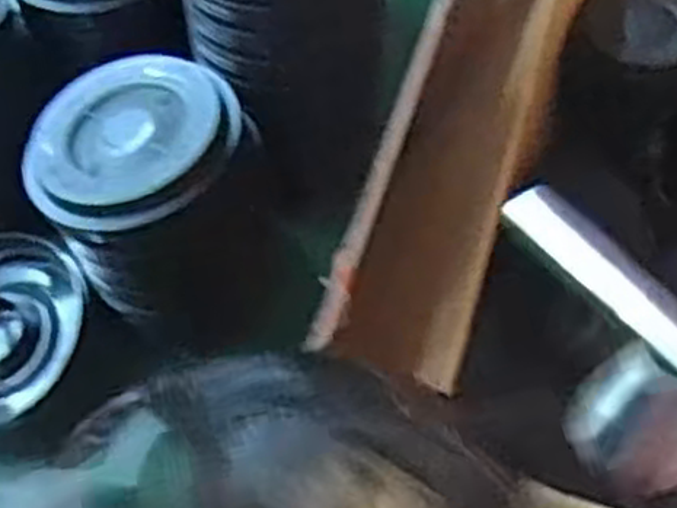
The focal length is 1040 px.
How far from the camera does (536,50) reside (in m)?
0.866

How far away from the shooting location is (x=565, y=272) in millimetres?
477

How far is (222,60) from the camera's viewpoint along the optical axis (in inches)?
24.38

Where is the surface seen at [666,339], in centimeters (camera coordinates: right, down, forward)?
(13.4, 3.4, 44.4)

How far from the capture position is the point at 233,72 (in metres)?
0.622

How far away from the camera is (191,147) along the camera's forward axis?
0.556m

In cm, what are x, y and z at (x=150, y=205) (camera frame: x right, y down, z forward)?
(-10.2, -2.7, 55.6)

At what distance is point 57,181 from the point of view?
0.560 metres

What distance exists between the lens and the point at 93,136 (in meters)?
0.573

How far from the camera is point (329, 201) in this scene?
691 millimetres

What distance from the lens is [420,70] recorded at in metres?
0.799

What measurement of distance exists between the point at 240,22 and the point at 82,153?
4.83 inches

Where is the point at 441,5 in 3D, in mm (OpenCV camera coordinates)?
(82, -202, 833)
